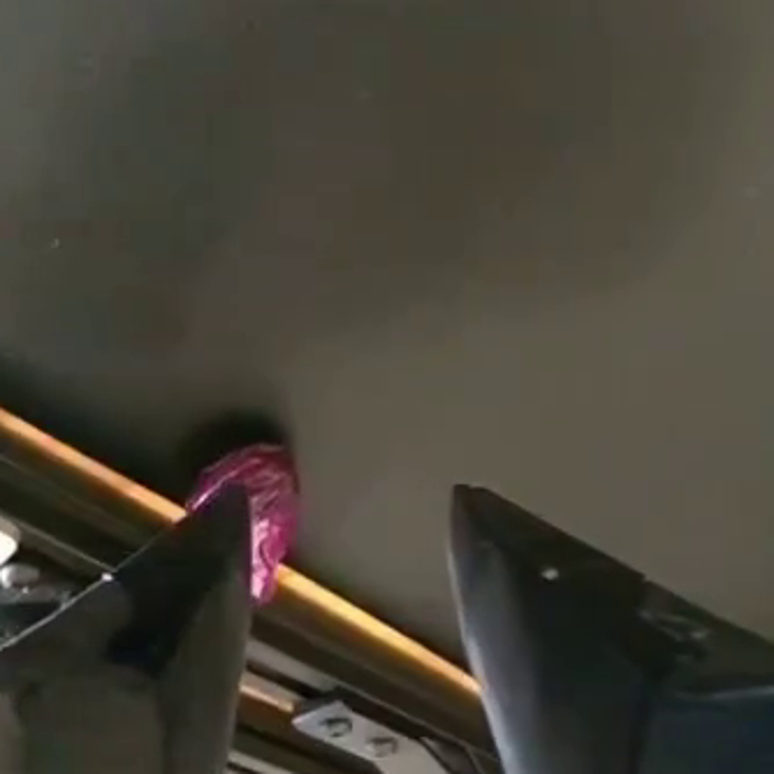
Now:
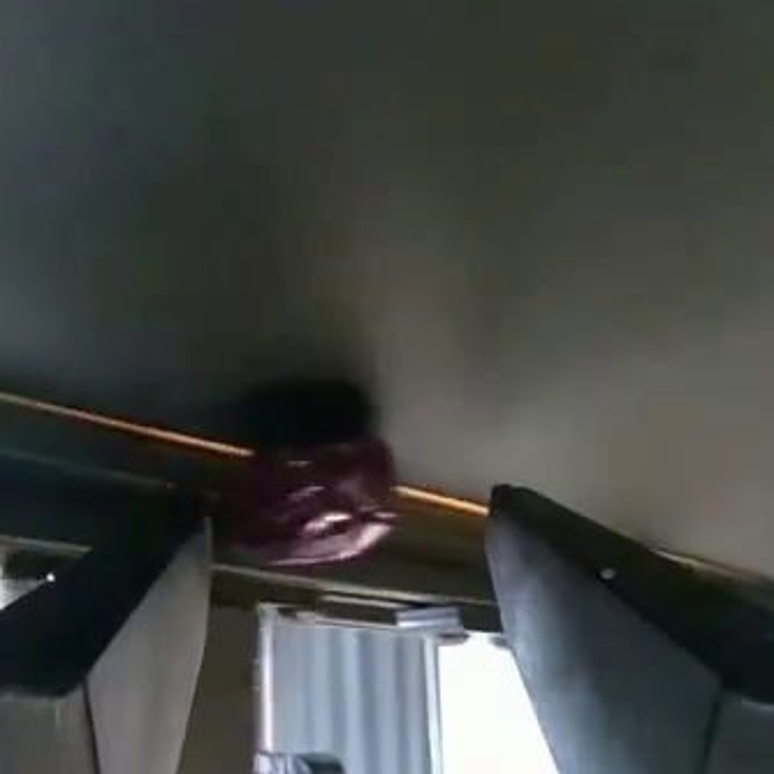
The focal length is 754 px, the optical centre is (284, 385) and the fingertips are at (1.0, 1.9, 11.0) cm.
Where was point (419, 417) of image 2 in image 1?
[314, 463]
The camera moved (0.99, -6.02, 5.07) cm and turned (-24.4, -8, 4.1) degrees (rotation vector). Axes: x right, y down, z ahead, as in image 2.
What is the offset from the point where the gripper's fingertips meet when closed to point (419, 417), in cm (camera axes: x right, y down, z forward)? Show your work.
In image 1: (314, 463)
Lens distortion: small
Without the rotation = (314, 463) rotated by (24.4, 8, -4.1) degrees = (420, 124)
Disparity in y = 124 - 417 = -293 px
Pixels from centre = 124 - 385 = -261 px
Depth = (focal length * move down - pixels from centre * move ahead) / disparity = (754 * (-6.02) - (-261) * 5.07) / (-293) = (-4539.08 - (-1323.27)) / (-293) = -3215.81 / (-293) = 11.0 cm
Right of the camera = (x - centre x) * depth / focal length = (419 - 284) * 11.0 / 754 = 2.0 cm
Down from the camera = (y - centre y) * depth / focal length = (417 - 385) * 11.0 / 754 = 0.5 cm
Offset = (right, down, depth) - fingertips = (2.0, 0.5, 11.0) - (1.0, 1.9, 11.0) = (1.0, -1.4, 0.0) cm
Is that point where the fingertips would close? maybe
